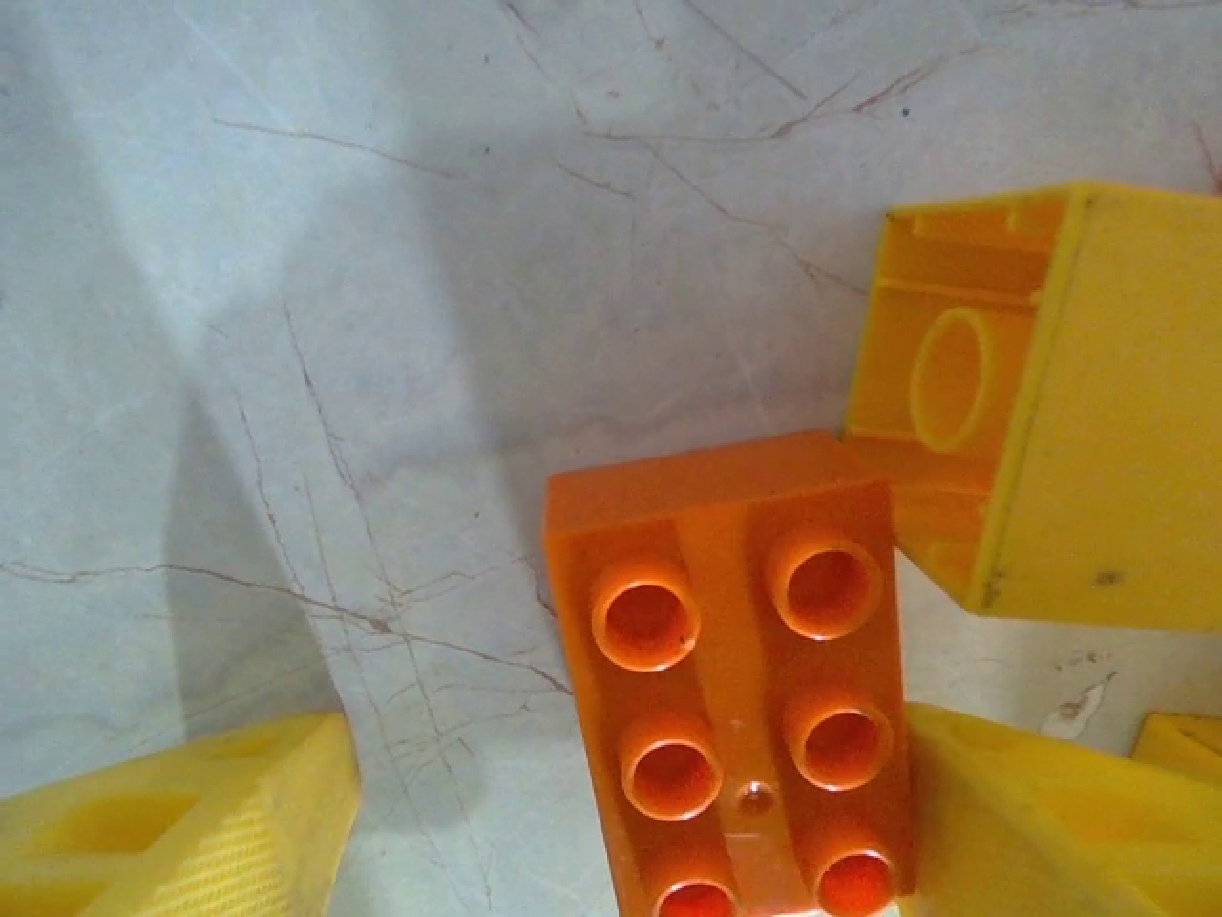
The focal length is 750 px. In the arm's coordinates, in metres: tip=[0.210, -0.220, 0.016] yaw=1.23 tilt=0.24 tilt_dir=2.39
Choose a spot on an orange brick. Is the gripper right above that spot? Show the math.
Orange brick: at (724, 574)
Where the gripper would land: (606, 744)
Offset right in the image ≈ 0.008 m
Offset up in the image ≈ 0.031 m
Image right, in the arm's axes = (cos(yaw), sin(yaw)) = (cos(1.23), sin(1.23)) = (0.334, 0.942)
Image up, in the arm's axes = (-sin(yaw), cos(yaw)) = (-0.942, 0.334)
Move = offset right · image right + offset up · image up = 0.008 · (0.334, 0.942) + 0.031 · (-0.942, 0.334) = (-0.027, 0.018) m
Goal = tip + move = (0.210, -0.220) + (-0.027, 0.018) = (0.183, -0.202) m
Distance to move = √((-0.027)² + 0.018²) = 0.032 m
Lined up (within 0.02 m)? 0.032 ≥ 0.02, so no
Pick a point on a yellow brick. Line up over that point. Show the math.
Yellow brick: at (1041, 402)
Where the gripper would land: (606, 744)
Offset right in the image ≈ 0.028 m
Offset up in the image ≈ 0.048 m
Image right, in the arm's axes = (cos(yaw), sin(yaw)) = (cos(1.23), sin(1.23)) = (0.334, 0.942)
Image up, in the arm's axes = (-sin(yaw), cos(yaw)) = (-0.942, 0.334)
Move = offset right · image right + offset up · image up = 0.028 · (0.334, 0.942) + 0.048 · (-0.942, 0.334) = (-0.036, 0.042) m
Goal = tip + move = (0.210, -0.220) + (-0.036, 0.042) = (0.174, -0.178) m
Distance to move = √((-0.036)² + 0.042²) = 0.055 m
Already lined up (within 0.02 m)? 0.055 ≥ 0.02, so no
